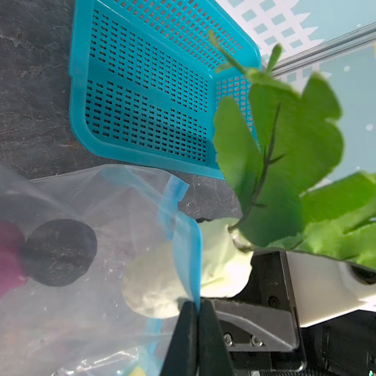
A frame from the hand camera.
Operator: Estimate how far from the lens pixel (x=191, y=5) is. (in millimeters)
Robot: 374 mm
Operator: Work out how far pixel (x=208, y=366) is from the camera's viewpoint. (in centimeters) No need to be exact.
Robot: 7 cm
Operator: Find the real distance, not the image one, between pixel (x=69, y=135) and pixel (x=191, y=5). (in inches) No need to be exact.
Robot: 10 in
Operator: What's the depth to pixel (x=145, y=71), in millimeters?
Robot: 407 mm
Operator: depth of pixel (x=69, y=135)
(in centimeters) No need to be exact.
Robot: 32 cm
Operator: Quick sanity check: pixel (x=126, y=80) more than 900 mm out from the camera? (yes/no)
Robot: no
